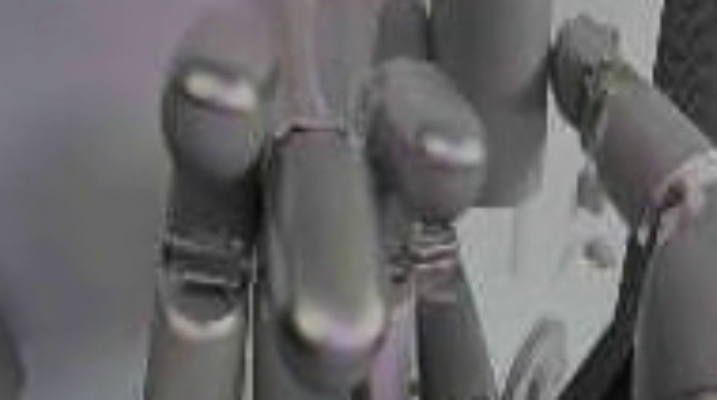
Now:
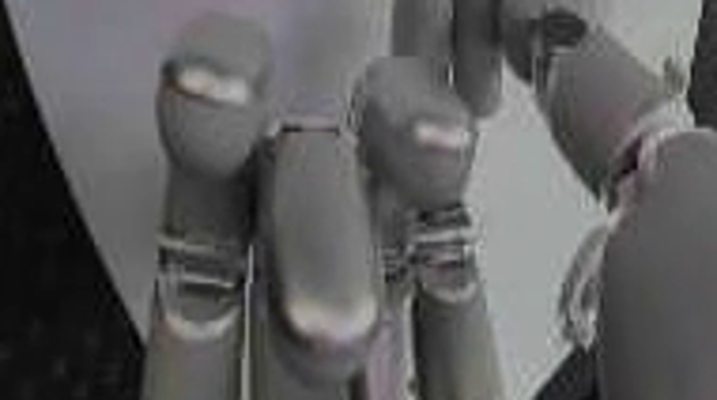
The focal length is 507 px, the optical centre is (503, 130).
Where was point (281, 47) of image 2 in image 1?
[134, 184]
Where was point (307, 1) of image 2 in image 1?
[162, 131]
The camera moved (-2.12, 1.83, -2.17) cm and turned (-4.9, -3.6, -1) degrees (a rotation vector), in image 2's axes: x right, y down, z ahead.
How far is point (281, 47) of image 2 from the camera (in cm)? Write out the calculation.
In image 1: (134, 184)
Lens distortion: too large to triangulate
Estimated depth ~ 13.1 cm
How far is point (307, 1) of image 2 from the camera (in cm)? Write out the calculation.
In image 1: (162, 131)
Lens distortion: too large to triangulate
Estimated depth ~ 13.3 cm
